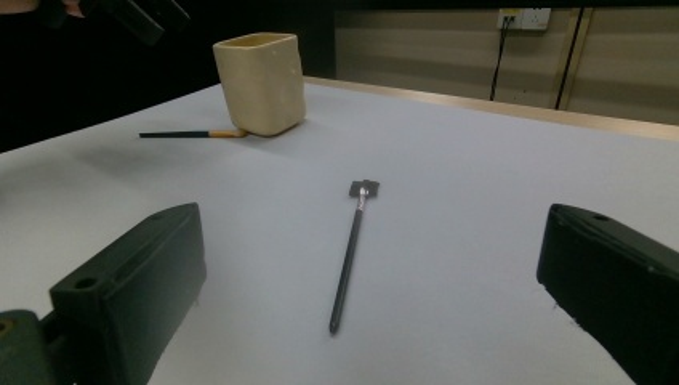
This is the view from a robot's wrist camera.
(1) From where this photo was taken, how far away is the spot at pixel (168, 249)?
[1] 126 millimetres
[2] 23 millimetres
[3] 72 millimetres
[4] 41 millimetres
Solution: 3
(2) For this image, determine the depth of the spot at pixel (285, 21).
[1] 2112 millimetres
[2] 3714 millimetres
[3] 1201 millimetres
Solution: 3
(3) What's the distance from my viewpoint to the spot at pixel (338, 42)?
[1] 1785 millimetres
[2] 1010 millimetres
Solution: 1
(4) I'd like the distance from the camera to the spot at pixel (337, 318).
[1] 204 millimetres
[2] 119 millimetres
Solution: 1
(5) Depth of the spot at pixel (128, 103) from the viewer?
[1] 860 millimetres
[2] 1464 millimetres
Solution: 1
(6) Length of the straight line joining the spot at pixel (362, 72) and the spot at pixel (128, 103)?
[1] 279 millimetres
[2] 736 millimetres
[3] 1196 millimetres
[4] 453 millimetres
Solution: 3
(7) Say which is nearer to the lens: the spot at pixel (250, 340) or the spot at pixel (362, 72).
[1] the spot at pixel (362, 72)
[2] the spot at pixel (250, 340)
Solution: 2
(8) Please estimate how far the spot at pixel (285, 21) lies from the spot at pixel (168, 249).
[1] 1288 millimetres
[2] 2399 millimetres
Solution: 1
